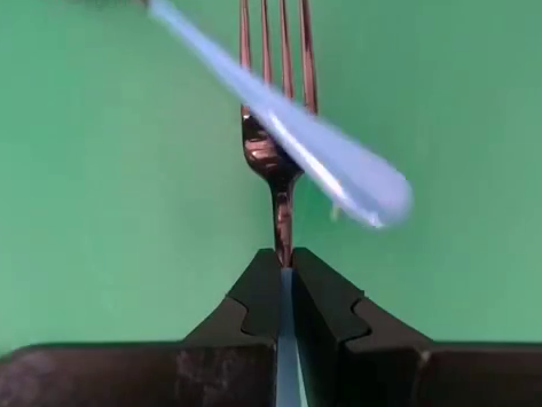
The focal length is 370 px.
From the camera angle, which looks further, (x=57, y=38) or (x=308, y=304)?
(x=57, y=38)

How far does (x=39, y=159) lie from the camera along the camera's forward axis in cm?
15.8

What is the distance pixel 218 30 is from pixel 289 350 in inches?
4.86

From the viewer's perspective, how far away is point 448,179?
15.2 cm

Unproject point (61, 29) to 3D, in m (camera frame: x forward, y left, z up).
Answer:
(0.151, 0.088, 0.073)

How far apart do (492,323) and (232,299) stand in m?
0.135

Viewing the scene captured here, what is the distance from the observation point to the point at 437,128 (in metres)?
0.150

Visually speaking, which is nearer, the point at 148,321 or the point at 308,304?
the point at 308,304

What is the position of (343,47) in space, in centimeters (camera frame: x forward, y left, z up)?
(14.8, -2.8, 6.1)

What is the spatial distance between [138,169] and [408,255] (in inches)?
4.71

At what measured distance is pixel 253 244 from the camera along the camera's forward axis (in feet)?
0.521

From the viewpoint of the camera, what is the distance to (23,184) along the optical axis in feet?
0.525

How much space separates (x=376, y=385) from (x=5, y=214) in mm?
177

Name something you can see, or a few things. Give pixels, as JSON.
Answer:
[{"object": "fork", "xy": [276, 133]}]

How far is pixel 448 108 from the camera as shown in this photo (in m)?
0.149

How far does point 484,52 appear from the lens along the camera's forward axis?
14.6 cm

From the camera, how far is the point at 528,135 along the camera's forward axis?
149 millimetres
